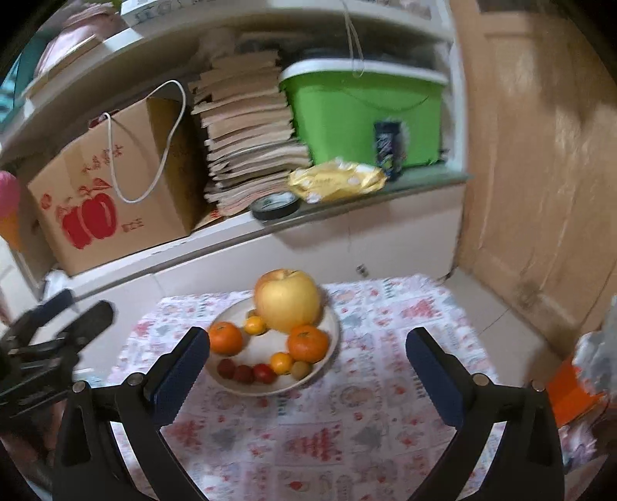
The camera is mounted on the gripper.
**Question:** What depth would a depth sensor at the camera report for the cream bowl at pixel x=332, y=339?
**Answer:** 11.5 in

**Question:** which is nearer, the printed cloth at pixel x=347, y=424 or the surface at x=113, y=247
**Answer:** The printed cloth at pixel x=347, y=424

**Question:** At which pixel can you see a big yellow-red apple, and how far away, in inches?
**Answer:** x=287, y=299, 11.6 in

